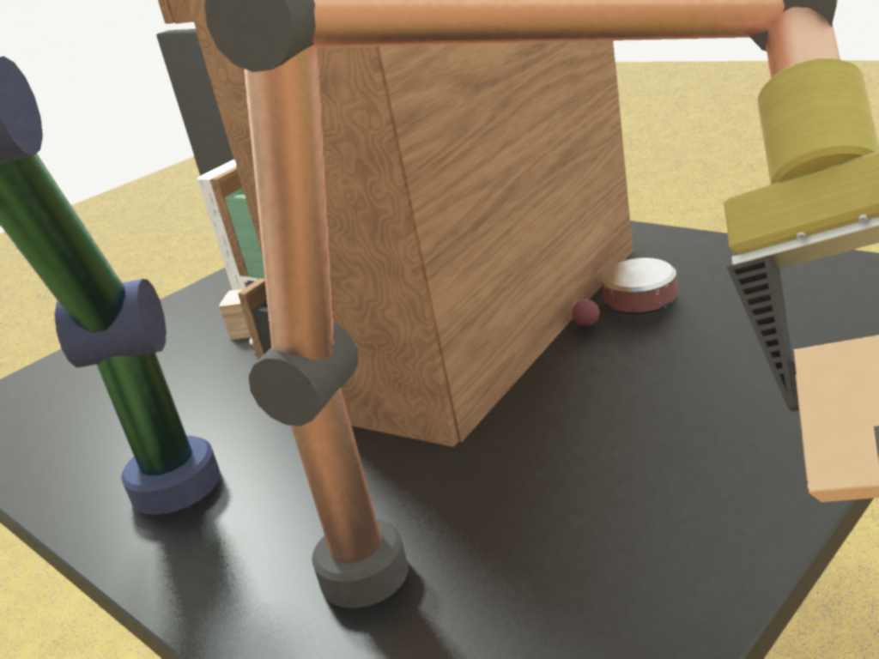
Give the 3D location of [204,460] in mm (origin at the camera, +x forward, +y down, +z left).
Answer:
(867, 126, 225)

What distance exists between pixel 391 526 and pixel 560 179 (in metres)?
0.45

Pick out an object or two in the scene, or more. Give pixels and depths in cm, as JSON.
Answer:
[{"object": "can", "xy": [639, 286], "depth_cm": 102.1}]

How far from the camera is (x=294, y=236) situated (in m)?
0.56

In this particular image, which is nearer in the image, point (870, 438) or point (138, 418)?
point (870, 438)

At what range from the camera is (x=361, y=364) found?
88.2 centimetres

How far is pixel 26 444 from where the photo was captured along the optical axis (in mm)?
1028

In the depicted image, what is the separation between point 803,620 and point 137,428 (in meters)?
1.37

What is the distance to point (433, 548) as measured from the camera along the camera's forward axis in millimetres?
745

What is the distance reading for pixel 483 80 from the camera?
83.8 cm

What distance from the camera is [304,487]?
855 millimetres

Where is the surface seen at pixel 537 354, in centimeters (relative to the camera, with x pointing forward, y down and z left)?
(99.2, 2.8, -10.8)

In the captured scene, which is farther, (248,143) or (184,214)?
(184,214)

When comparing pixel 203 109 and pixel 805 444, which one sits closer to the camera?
pixel 805 444

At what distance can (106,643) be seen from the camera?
6.531ft

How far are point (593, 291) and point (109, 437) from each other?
23.13 inches

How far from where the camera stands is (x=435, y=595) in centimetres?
69.6

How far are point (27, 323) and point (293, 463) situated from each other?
129.53 inches
